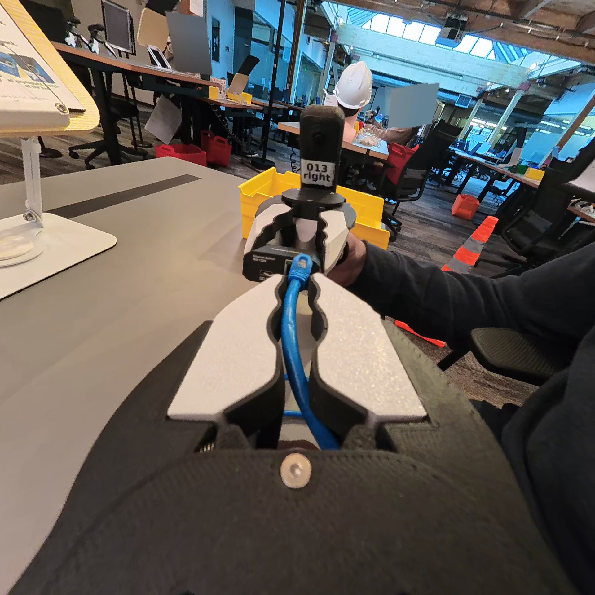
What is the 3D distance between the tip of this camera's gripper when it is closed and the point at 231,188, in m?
0.69

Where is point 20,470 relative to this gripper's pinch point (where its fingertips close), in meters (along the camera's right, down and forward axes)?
(-0.201, 0.136, 0.038)

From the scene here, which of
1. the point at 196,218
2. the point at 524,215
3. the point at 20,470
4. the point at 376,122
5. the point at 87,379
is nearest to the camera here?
the point at 20,470

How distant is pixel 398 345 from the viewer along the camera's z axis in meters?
0.08

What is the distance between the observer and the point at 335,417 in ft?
0.23

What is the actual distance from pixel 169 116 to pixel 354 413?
12.993 feet

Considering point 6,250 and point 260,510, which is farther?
point 6,250

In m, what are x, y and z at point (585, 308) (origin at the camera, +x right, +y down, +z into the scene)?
(0.335, 0.013, 0.290)

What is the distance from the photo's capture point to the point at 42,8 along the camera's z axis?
1911 millimetres

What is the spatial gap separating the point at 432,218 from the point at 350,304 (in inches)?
164.22

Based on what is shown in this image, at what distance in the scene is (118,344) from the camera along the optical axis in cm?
27.4

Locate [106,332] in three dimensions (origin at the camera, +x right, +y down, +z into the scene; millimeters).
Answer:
(-216, 39, 283)

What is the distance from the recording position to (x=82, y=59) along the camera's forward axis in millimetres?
1775

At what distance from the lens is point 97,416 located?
8.57 inches

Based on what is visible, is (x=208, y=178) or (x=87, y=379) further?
(x=208, y=178)

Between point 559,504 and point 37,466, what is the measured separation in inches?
15.71

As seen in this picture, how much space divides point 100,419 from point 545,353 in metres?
0.49

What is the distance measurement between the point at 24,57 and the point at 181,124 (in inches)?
129.89

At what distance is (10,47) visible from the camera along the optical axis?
29.3cm

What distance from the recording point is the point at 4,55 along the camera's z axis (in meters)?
0.28

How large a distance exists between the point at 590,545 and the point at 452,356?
63.1 cm

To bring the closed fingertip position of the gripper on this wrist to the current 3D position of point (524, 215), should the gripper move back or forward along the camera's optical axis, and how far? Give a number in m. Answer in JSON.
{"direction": "forward", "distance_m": 2.009}

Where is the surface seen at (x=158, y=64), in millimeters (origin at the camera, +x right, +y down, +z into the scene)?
(-1175, -1968, 2110)

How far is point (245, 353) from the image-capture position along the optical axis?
80mm

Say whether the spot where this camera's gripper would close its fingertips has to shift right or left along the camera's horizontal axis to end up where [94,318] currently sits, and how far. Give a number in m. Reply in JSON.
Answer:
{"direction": "left", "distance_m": 0.239}

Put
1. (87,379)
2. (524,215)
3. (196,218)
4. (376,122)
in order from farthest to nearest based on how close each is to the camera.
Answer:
(376,122), (524,215), (196,218), (87,379)

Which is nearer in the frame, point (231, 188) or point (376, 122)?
point (231, 188)
